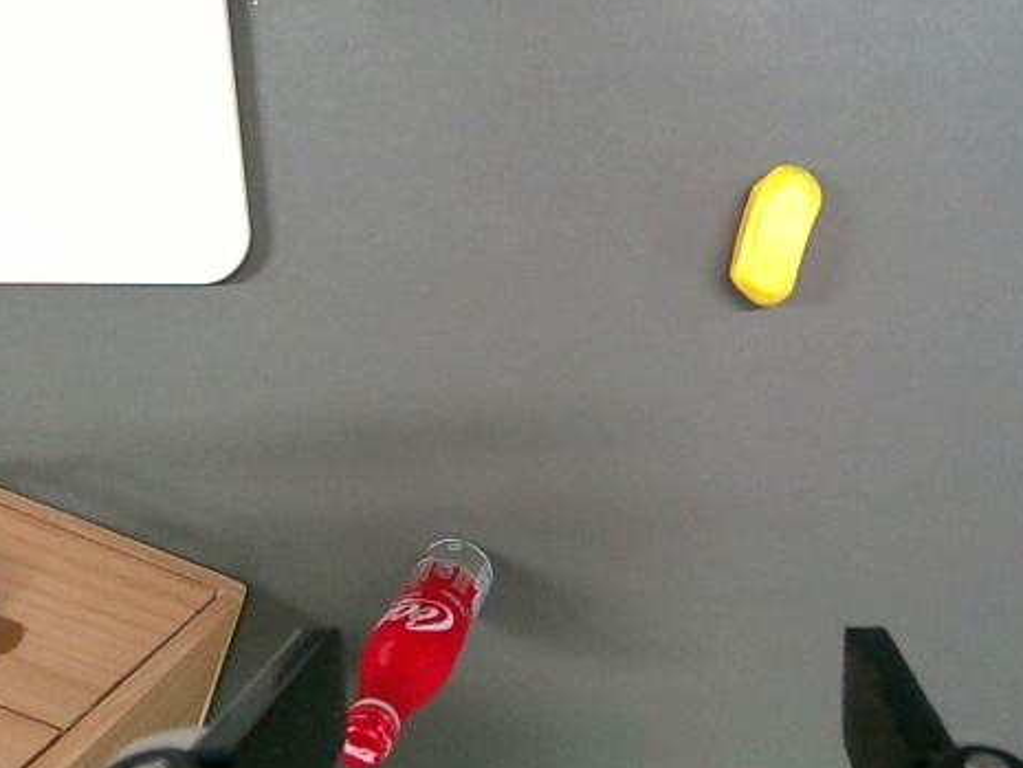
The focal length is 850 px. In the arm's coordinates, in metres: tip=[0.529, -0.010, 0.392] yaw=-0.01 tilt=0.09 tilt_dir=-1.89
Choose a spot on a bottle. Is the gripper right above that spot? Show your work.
Bottle: pixel (419, 637)
Where the gripper would land: (641, 304)
Offset right in the image: about -0.125 m
Offset up in the image: about -0.170 m
Image right, in the arm's axes = (cos(yaw), sin(yaw)) = (cos(-0.01), sin(-0.01)) = (1.000, -0.010)
Image up, in the arm's axes = (-sin(yaw), cos(yaw)) = (0.010, 1.000)
Move = offset right * image right + offset up * image up = -0.125 * (1.000, -0.010) + (-0.170) * (0.010, 1.000) = (-0.127, -0.169) m
Target = tip + move = (0.529, -0.010) + (-0.127, -0.169) = (0.402, -0.179) m
Distance to move = sqrt((-0.127)^2 + (-0.169)^2) = 0.211 m
Lined up (within 0.02 m)? 0.211 >= 0.02, so no
